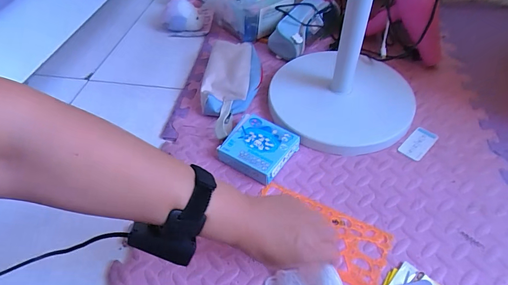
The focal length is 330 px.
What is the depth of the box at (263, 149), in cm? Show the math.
Edges: (231, 132), (285, 163)
Actual span ≈ 11.0 cm
Apparent span = √((285 − 231)² + (163 − 132)²) = 62 px
Depth = focal length × actual span ÷ apparent span = 330 × 11.0 ÷ 62 = 58.5 cm
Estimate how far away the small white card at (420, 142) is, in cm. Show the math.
Edges: (429, 131), (406, 156)
Actual span ≈ 6.2 cm
Apparent span = √((429 − 406)² + (156 − 131)²) = 34 px
Depth = focal length × actual span ÷ apparent span = 330 × 6.2 ÷ 34 = 60.2 cm
